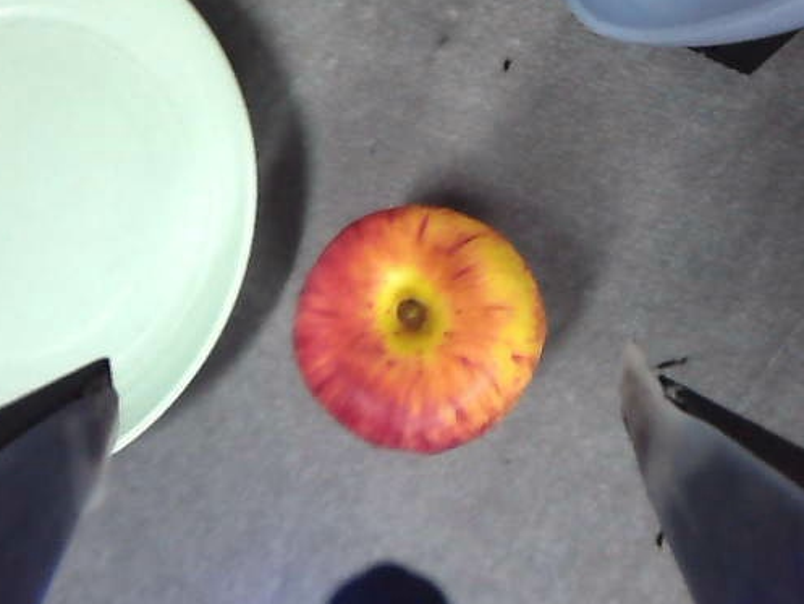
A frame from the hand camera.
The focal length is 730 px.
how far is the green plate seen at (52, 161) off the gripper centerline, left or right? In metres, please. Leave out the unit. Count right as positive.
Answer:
-0.121
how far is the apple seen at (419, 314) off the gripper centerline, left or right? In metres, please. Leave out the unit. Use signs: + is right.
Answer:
+0.012
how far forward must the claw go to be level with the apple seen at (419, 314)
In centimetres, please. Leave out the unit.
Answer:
5.9
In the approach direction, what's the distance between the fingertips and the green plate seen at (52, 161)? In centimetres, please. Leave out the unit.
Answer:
15.2
